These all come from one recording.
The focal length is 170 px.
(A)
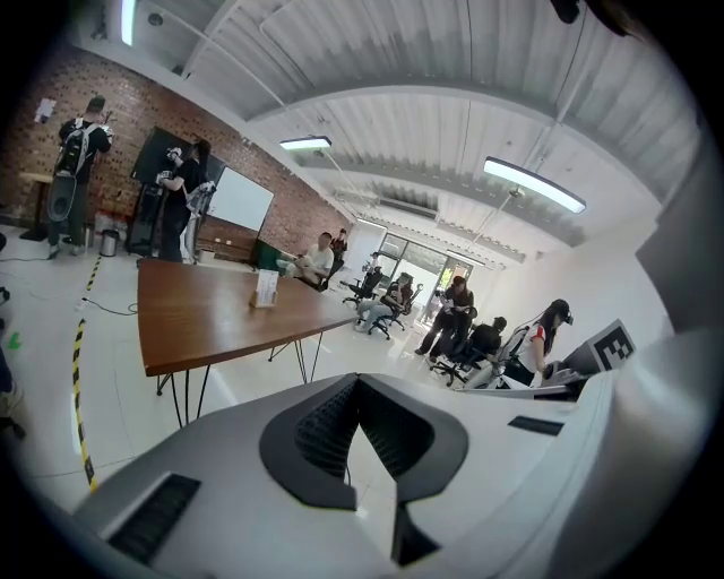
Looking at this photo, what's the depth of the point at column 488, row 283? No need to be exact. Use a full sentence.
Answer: The picture puts the point at column 488, row 283 at a depth of 4.9 meters.
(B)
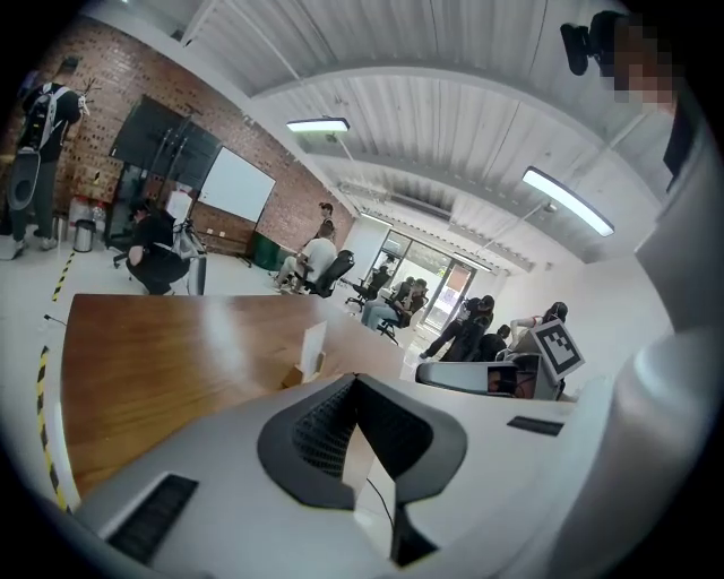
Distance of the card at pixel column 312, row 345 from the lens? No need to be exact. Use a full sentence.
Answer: The card at pixel column 312, row 345 appears at a camera distance of 0.3 meters.
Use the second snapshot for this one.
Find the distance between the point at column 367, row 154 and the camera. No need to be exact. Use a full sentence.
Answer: The point at column 367, row 154 appears at a camera distance of 2.8 meters.
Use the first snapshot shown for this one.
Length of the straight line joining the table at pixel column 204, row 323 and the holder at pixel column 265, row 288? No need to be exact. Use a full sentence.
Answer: The distance separating the table at pixel column 204, row 323 and the holder at pixel column 265, row 288 is roughly 0.3 meters.
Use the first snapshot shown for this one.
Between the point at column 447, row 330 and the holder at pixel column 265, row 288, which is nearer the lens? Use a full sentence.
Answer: Looking at the holder at pixel column 265, row 288 and the point at column 447, row 330, what sits nearer the lens is the holder at pixel column 265, row 288.
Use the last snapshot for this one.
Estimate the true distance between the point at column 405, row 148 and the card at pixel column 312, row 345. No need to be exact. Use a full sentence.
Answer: A string stretched from the point at column 405, row 148 to the card at pixel column 312, row 345 would measure 3.1 meters.
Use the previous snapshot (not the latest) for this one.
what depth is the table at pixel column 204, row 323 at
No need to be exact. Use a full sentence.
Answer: Along the camera's viewing axis, the table at pixel column 204, row 323 is 0.4 meters out.
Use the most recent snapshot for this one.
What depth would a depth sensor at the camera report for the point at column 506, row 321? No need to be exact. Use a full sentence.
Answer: The camera depth at the point at column 506, row 321 is 3.6 meters.
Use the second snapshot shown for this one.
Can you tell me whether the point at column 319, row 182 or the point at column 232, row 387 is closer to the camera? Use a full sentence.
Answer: Checking the point at column 319, row 182 against the point at column 232, row 387, the one with less depth is the point at column 232, row 387.
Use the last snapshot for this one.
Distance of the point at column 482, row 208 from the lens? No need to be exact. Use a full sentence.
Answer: The camera sees the point at column 482, row 208 at a depth of 2.7 meters.
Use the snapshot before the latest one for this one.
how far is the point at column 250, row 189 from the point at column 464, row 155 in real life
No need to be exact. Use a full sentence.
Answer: As the crow flies, the point at column 464, row 155 to the point at column 250, row 189 is 3.6 meters.
